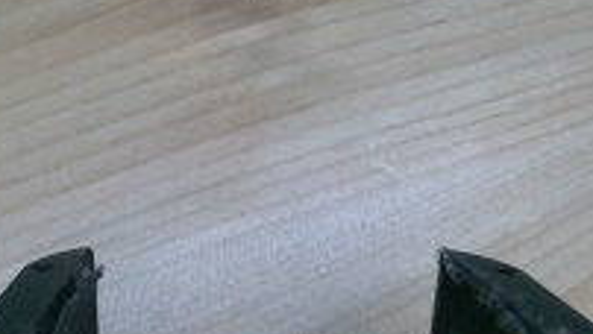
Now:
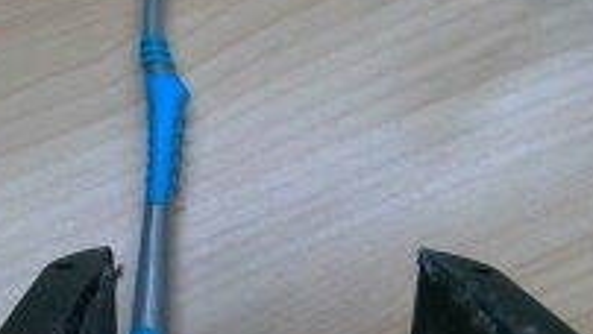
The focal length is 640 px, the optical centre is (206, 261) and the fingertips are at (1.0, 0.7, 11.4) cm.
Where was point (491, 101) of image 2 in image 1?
[189, 172]
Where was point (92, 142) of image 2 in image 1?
out of view
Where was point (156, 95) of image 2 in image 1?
out of view
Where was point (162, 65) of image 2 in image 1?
out of view
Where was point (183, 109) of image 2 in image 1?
out of view
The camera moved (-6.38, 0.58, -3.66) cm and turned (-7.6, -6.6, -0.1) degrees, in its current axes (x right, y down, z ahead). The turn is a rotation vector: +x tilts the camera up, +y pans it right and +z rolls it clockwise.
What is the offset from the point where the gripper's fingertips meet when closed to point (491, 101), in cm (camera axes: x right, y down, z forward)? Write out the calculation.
In image 1: (189, 172)
Lens distortion: small
Without the rotation = (189, 172) rotated by (7.6, 6.6, 0.1) degrees = (264, 83)
Disparity in x = 264 - 491 = -227 px
Pixels from centre = 264 - 206 = 58 px
Depth = (focal length · move right - pixels from centre · move ahead) / disparity = (640 · (-6.38) - 58 · (-3.66)) / (-227) = (-4083.2 - (-212.28)) / (-227) = -3870.92 / (-227) = 17.1 cm
Right of the camera = (x - centre x) · depth / focal length = (491 - 206) · 17.1 / 640 = 7.6 cm
Down from the camera = (y - centre y) · depth / focal length = (101 - 261) · 17.1 / 640 = -4.3 cm
From the fingertips = (right, down, depth) - fingertips = (7.6, -4.3, 17.1) - (1.0, 0.7, 11.4) = (6.6, -5.0, 5.7) cm
Is that point where the fingertips would close? no
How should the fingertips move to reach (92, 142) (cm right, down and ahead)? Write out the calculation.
In image 1: out of view, so can't triangulate
Depth ≈ 17.3 cm
Right of the camera = (x - centre x) · depth / focal length = (92 - 206) · 17.3 / 640 = -3.1 cm
Down from the camera = (y - centre y) · depth / focal length = (142 - 261) · 17.3 / 640 = -3.2 cm
From the fingertips = (right, down, depth) - fingertips = (-3.1, -3.2, 17.3) - (1.0, 0.7, 11.4) = (-4.1, -3.9, 5.9) cm
Is that point where the fingertips would close? no
